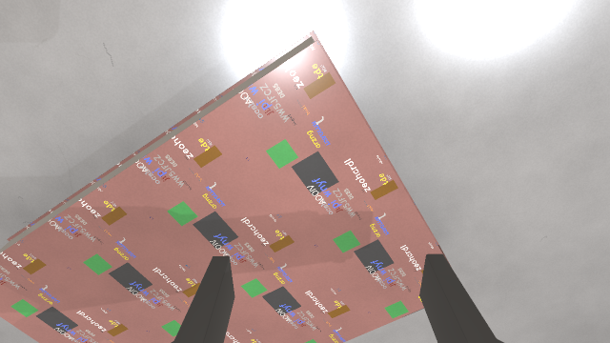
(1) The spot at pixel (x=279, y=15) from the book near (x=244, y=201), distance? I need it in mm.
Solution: 80 mm
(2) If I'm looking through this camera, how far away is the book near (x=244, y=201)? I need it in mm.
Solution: 148 mm
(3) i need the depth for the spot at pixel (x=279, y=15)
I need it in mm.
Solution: 148 mm
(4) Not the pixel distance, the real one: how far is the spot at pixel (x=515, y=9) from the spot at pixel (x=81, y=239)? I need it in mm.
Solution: 212 mm
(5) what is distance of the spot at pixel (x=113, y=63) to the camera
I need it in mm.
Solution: 156 mm
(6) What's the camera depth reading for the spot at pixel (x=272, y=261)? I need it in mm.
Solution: 163 mm
